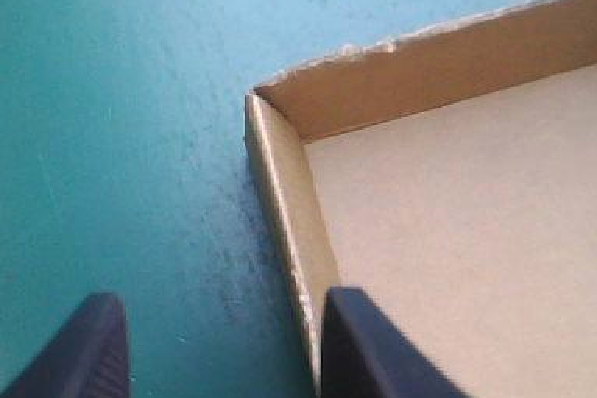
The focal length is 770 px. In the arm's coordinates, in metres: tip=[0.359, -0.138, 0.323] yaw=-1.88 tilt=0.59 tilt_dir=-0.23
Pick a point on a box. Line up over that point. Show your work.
Box: pixel (507, 170)
Spot straight below the gripper: (252, 330)
Offset right in the image ≈ 0.122 m
Offset up in the image ≈ 0.071 m
Image right, in the arm's axes = (cos(yaw), sin(yaw)) = (cos(-1.88), sin(-1.88)) = (-0.304, -0.953)
Image up, in the arm's axes = (-sin(yaw), cos(yaw)) = (0.953, -0.304)
Move = offset right × image right + offset up × image up = 0.122 × (-0.304, -0.953) + 0.071 × (0.953, -0.304) = (0.031, -0.138) m
Target = tip + move = (0.359, -0.138) + (0.031, -0.138) = (0.390, -0.276) m
Distance to move = √(0.031² + (-0.138)²) = 0.141 m
Lined up before the move (within 0.02 m)? 0.141 ≥ 0.02, so no
